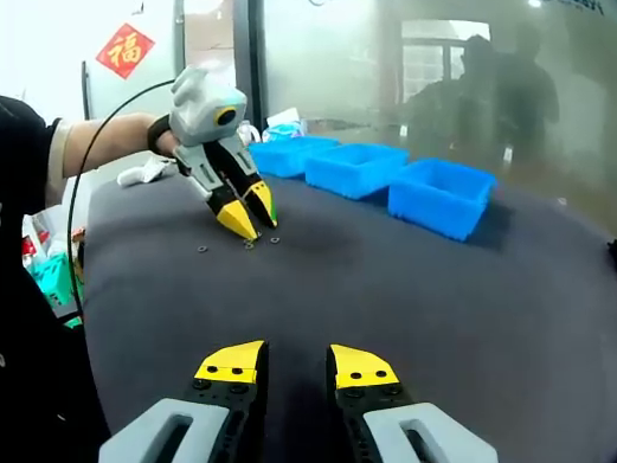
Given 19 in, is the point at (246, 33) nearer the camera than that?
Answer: No.
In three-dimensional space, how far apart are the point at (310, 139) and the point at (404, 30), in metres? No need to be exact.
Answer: About 0.39 m.
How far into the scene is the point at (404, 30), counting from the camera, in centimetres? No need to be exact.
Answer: About 44 cm.
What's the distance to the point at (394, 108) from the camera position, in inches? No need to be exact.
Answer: About 22 in.
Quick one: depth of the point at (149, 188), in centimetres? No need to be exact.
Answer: About 46 cm.
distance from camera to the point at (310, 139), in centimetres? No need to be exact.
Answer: About 56 cm.
